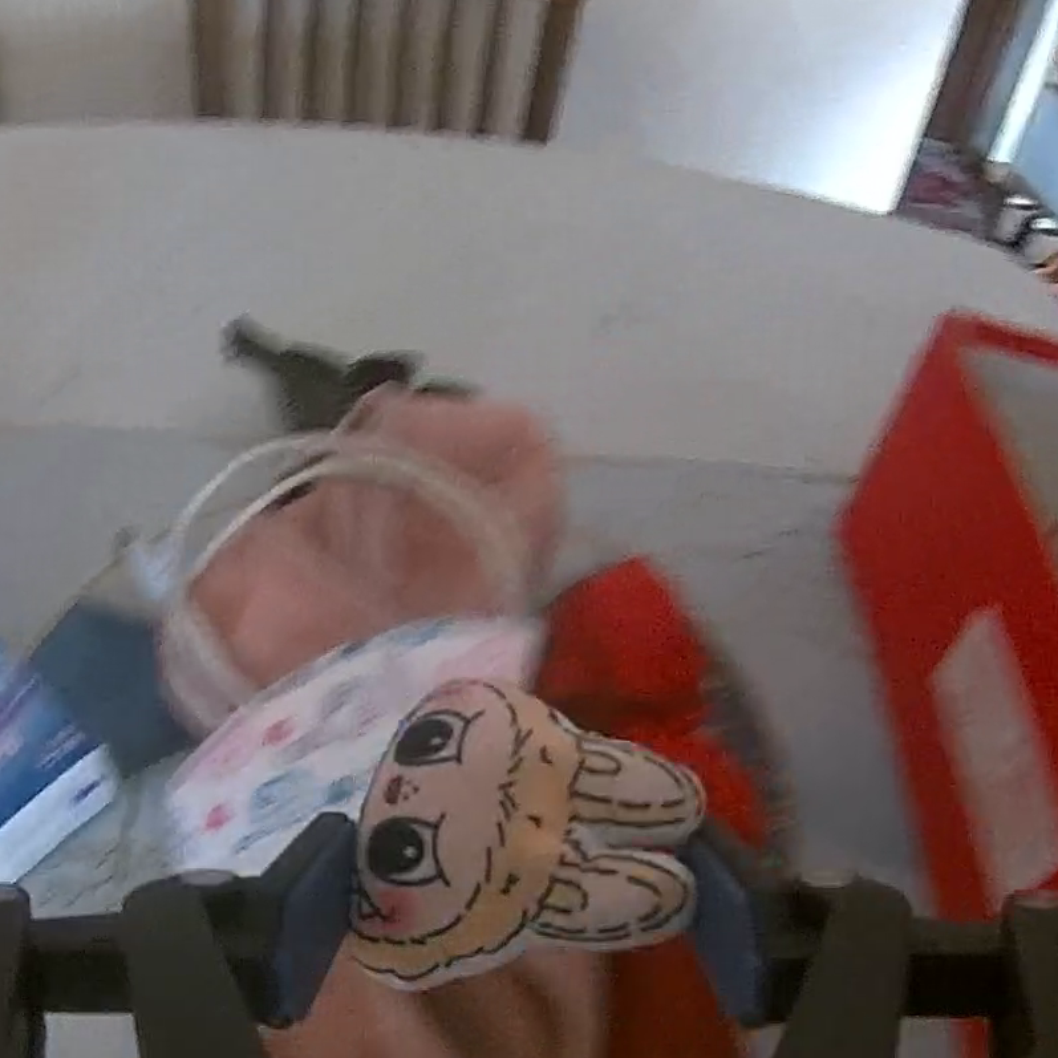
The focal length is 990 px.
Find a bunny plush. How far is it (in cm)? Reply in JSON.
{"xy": [515, 850], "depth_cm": 13.6}
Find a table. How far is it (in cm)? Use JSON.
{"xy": [44, 232], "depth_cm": 46.5}
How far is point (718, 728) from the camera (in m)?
0.32
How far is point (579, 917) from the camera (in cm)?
13.5
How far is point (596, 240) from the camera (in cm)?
52.2
